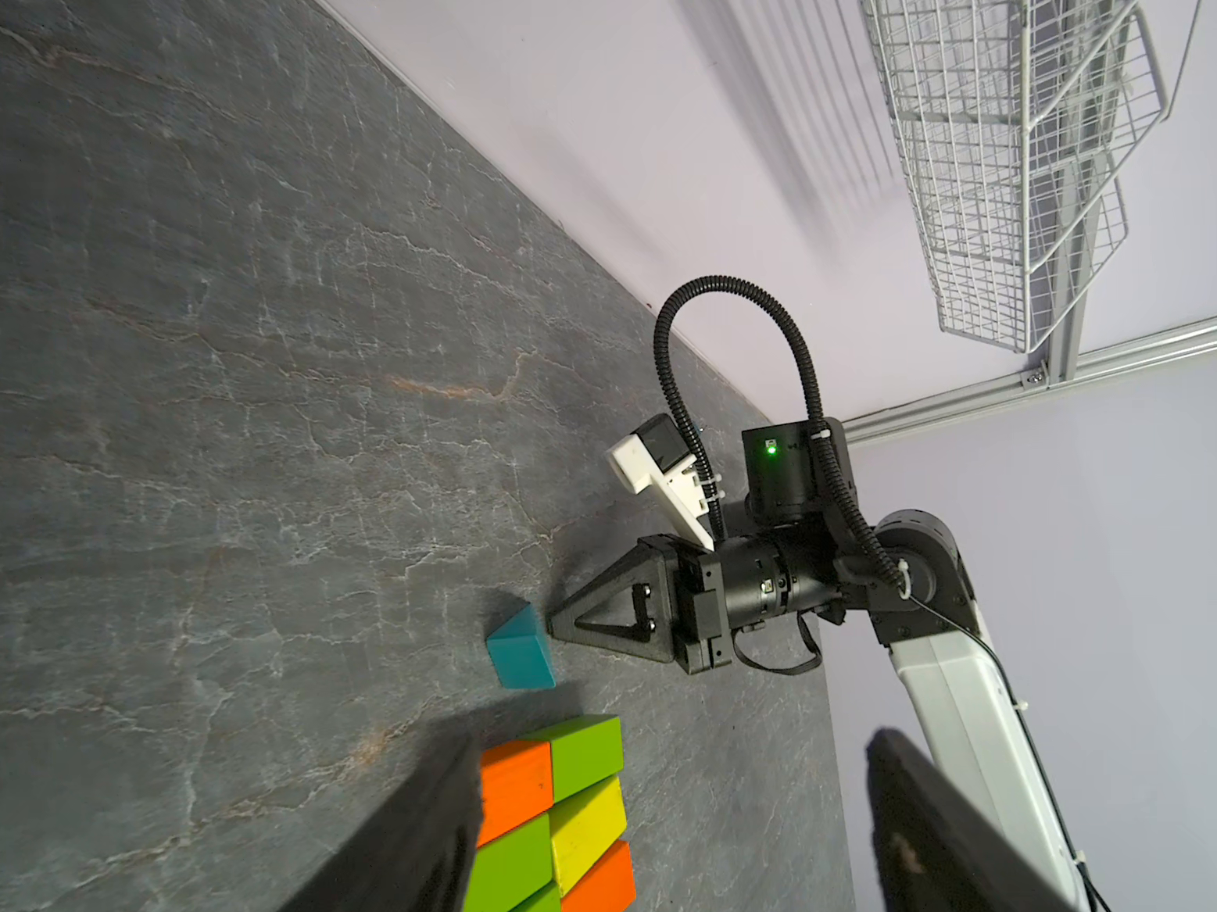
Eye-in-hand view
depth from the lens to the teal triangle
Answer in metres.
Around 0.292 m
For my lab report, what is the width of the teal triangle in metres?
Around 0.033 m
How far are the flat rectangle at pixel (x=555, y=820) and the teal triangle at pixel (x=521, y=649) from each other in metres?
Around 0.083 m
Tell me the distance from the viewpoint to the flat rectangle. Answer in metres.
Around 0.274 m
